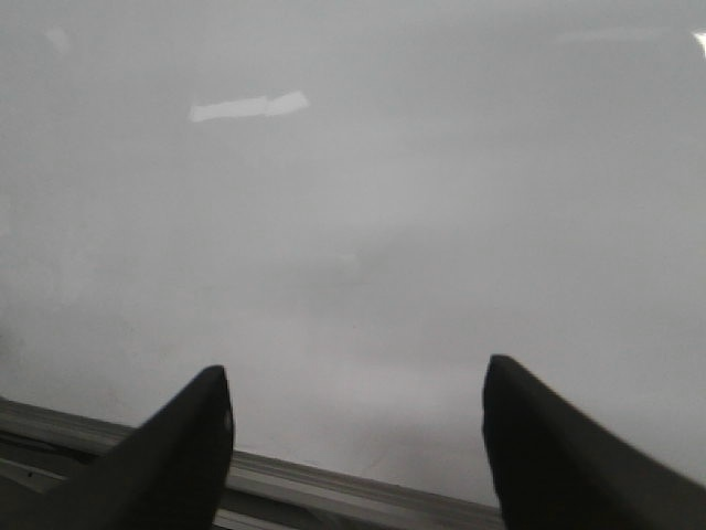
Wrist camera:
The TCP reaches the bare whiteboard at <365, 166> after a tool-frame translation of 0.2 inches right, 1.2 inches up and 3.9 inches forward.
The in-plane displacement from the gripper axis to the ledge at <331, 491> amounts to 0.4 inches left and 4.3 inches down.
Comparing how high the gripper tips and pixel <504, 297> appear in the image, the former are lower.
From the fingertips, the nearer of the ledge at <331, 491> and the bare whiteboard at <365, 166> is the bare whiteboard.
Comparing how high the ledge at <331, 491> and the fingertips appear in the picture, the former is lower.
